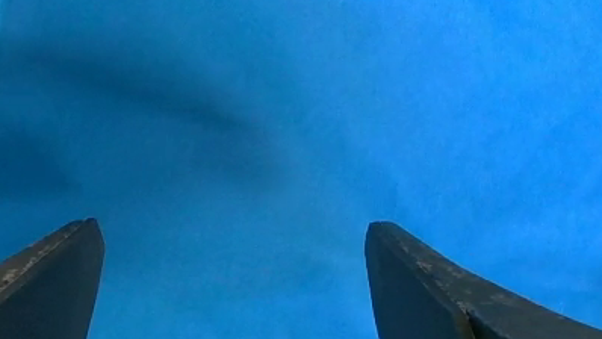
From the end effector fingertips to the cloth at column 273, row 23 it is 2.3 in.
